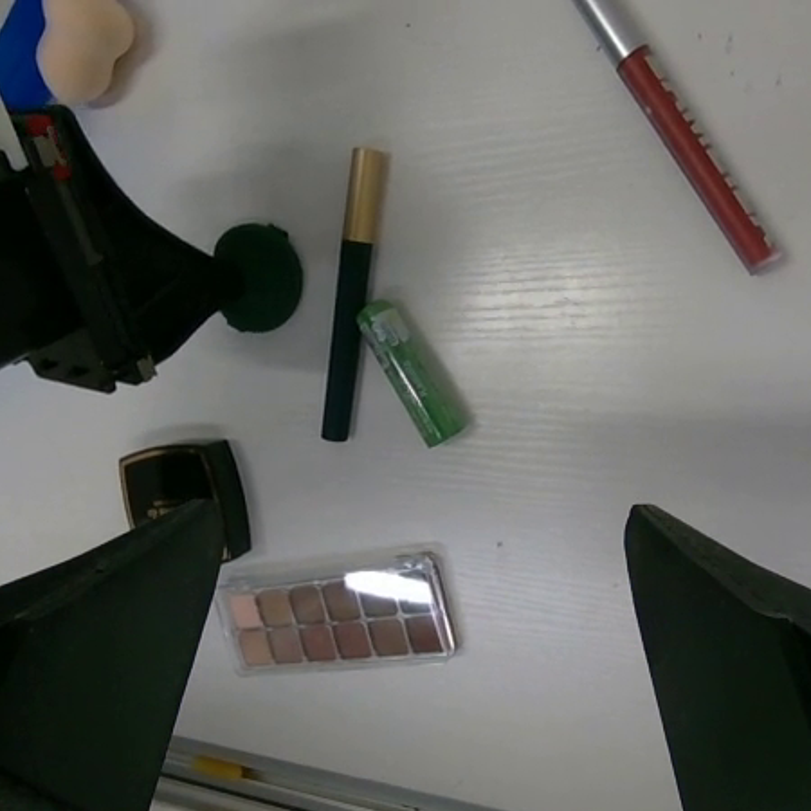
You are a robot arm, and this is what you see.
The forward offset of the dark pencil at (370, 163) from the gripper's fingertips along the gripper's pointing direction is 201 mm.
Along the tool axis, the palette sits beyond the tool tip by 71 mm.
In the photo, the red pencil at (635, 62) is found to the right of the gripper.
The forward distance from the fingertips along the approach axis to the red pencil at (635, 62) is 185 mm.
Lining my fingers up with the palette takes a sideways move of 28 mm left.
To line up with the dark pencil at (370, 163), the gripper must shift left.
